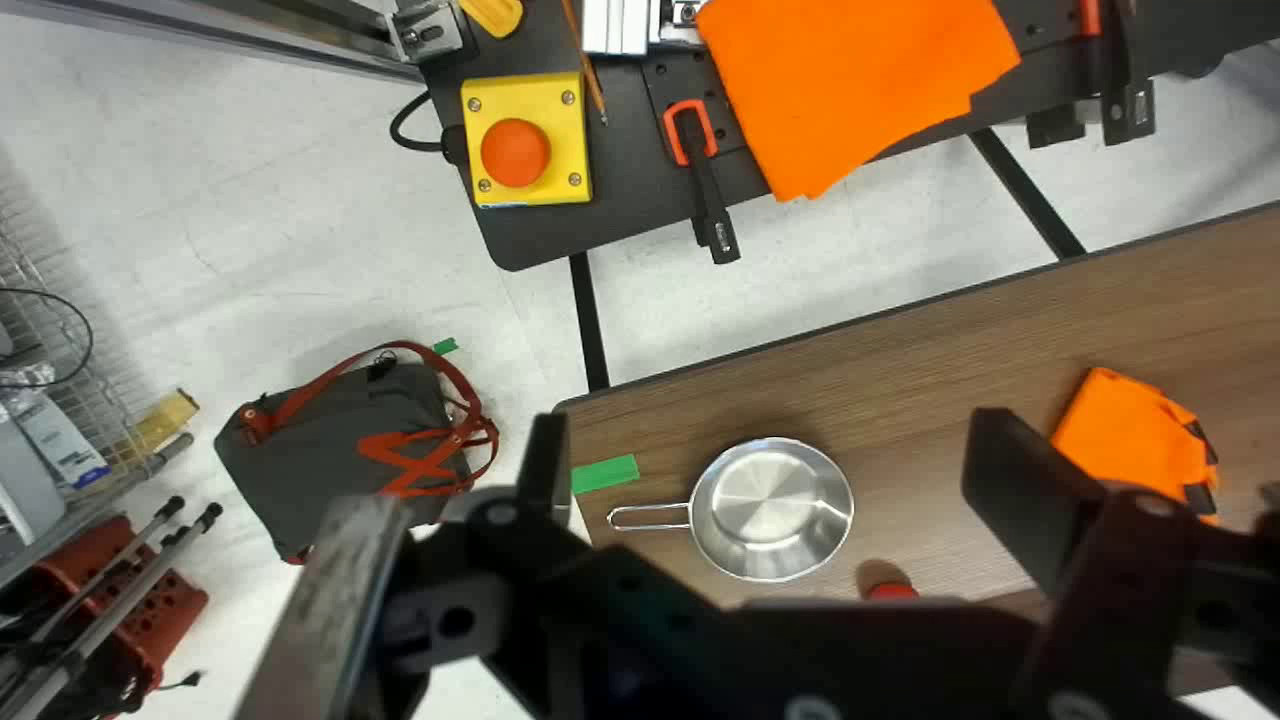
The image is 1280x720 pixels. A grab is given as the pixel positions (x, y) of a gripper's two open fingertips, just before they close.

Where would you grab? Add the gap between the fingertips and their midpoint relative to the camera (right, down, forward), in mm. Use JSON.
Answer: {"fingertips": [[460, 142], [599, 135]], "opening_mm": 90, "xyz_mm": [-74, -145, 477]}

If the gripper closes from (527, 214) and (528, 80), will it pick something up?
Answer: Yes

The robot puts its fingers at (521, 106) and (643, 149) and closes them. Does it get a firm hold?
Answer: No

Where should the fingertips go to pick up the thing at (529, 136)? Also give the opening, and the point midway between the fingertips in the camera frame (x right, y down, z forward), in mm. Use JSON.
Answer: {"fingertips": [[474, 119], [558, 177]], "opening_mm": 59, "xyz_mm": [-76, -129, 442]}

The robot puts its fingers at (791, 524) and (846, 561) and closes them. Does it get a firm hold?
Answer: Yes

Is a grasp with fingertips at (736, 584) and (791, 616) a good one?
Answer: No

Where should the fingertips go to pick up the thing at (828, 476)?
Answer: [[706, 569], [739, 524]]

